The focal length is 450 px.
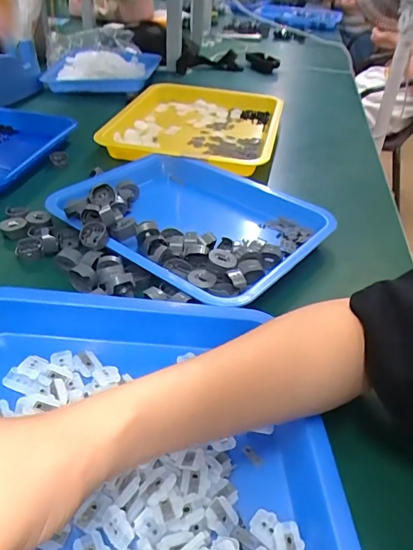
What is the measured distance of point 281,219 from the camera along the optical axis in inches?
21.36

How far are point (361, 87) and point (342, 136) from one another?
4.442ft

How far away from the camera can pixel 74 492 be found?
7.00 inches

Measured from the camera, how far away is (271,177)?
658 mm

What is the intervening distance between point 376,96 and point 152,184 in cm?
137.1

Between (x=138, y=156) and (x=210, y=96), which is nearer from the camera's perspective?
(x=138, y=156)

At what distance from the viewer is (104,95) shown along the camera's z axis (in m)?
0.927

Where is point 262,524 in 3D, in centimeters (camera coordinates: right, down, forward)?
(3.3, 14.8, 26.4)

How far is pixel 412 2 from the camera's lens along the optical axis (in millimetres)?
1190

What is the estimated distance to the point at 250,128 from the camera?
2.637 feet

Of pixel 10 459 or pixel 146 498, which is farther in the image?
pixel 146 498

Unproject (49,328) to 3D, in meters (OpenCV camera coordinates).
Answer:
(-0.123, 0.042, 0.348)

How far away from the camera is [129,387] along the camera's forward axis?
0.697 feet

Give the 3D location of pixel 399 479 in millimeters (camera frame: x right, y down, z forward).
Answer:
(130, 138, 302)

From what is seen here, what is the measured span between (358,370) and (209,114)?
67.7cm

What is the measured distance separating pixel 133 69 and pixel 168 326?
2.953ft

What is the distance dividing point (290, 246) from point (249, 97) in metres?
0.497

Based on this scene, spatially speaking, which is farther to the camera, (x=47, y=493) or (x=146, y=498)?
(x=146, y=498)

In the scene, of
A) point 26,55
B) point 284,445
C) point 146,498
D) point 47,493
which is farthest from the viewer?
point 26,55

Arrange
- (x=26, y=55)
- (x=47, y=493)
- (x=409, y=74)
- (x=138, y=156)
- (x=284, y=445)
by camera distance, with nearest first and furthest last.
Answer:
(x=47, y=493)
(x=284, y=445)
(x=138, y=156)
(x=26, y=55)
(x=409, y=74)

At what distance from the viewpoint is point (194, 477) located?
27.1 centimetres

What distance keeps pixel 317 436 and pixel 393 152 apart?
5.803 ft

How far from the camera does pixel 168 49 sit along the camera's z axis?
1.143 metres
